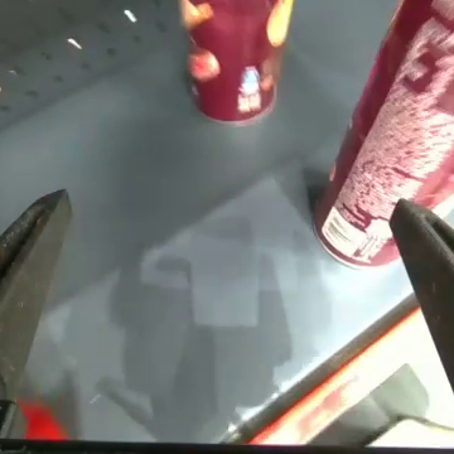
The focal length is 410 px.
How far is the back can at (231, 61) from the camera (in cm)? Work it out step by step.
Actual size ~ 6.5 cm
Opposite edges: (189, 61), (280, 61)
Size in the image = 280 - 189 = 91 px
Depth = focal length * actual size / size in the image = 410 * 6.5 / 91 = 29.3 cm
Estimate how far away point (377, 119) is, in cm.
17.0
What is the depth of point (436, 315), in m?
0.101
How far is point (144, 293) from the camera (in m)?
0.273
